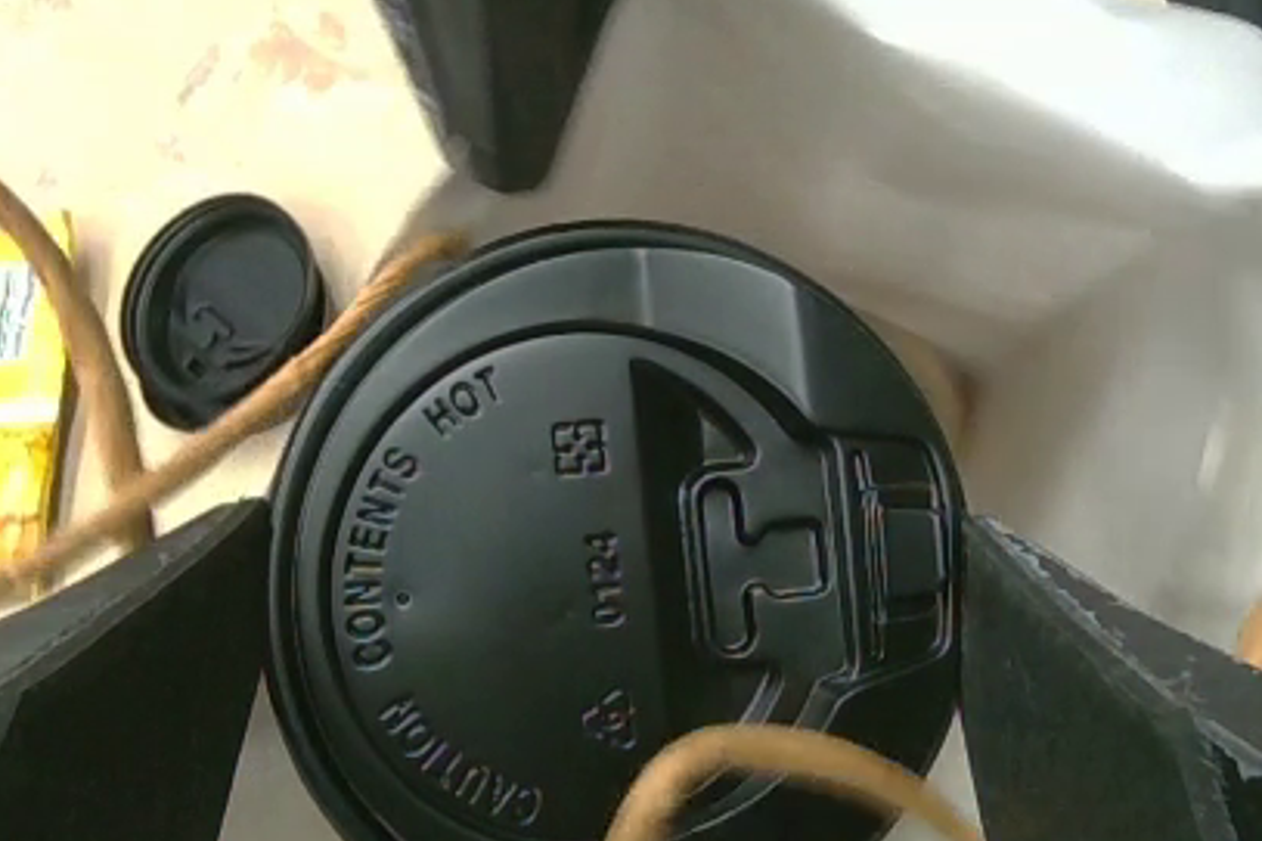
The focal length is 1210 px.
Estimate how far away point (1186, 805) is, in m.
0.08
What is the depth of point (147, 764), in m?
0.11
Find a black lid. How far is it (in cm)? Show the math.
Location: (615, 498)
Edges: (286, 728), (918, 398)
Apparent span = √((918 − 286)² + (728 − 398)²) = 713 px
True span ≈ 8.2 cm
Depth = focal length × true span ÷ apparent span = 1210 × 8.2 ÷ 713 = 13.9 cm
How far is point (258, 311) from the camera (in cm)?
50.6
